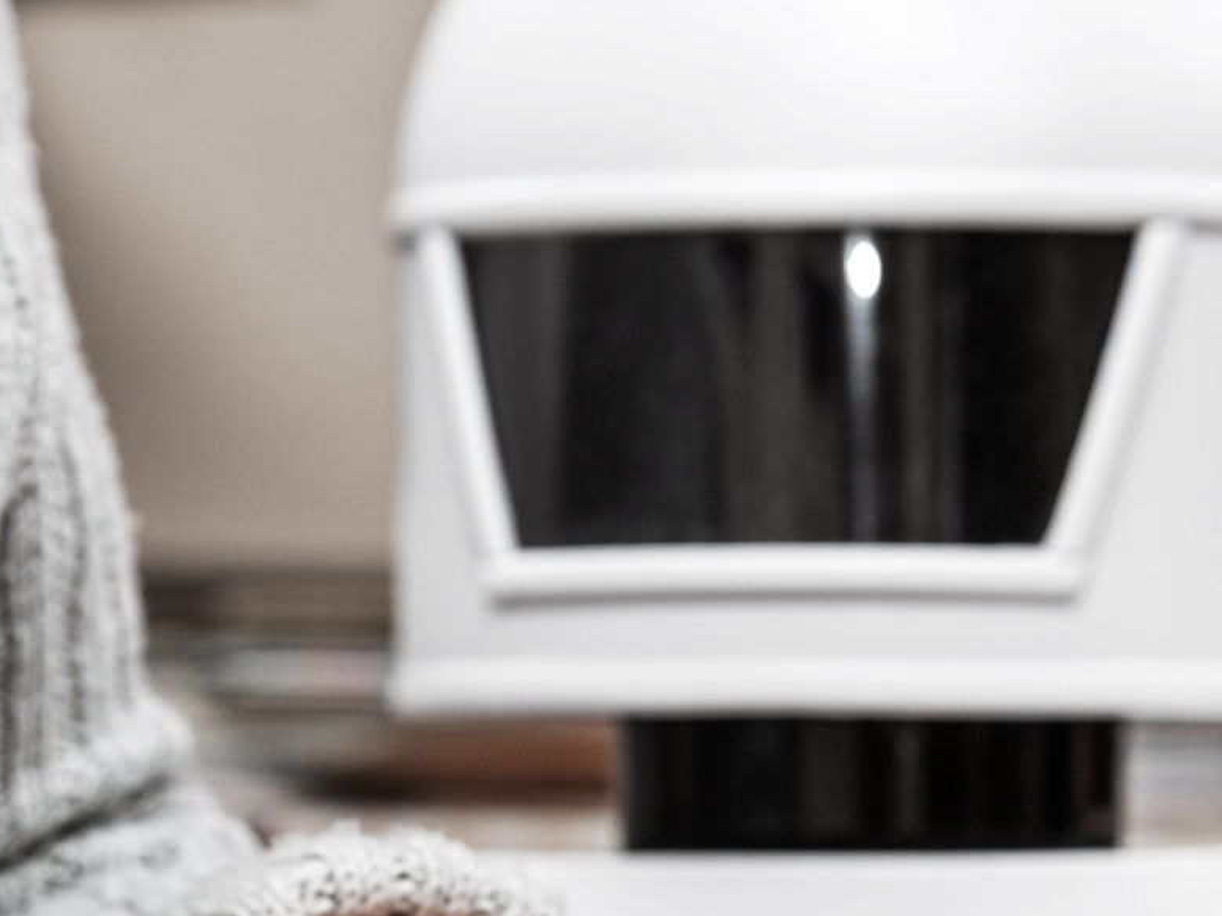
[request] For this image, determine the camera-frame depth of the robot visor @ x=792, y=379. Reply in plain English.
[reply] From where the picture was taken, the robot visor @ x=792, y=379 is about 859 millimeters away.
